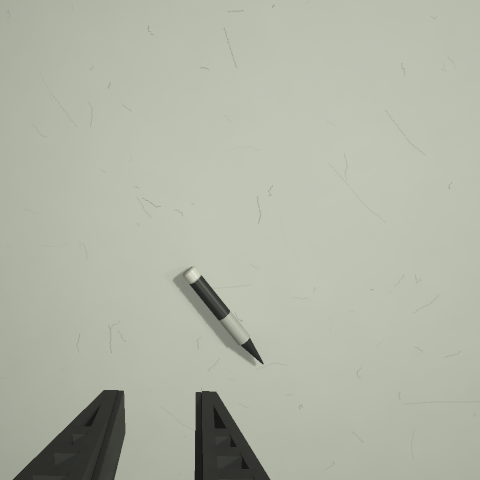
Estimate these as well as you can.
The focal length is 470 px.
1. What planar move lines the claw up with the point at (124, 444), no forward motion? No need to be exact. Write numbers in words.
five centimetres left, sixteen centimetres down
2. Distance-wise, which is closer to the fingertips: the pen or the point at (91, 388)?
the pen
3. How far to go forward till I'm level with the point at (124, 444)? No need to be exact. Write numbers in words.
twenty centimetres
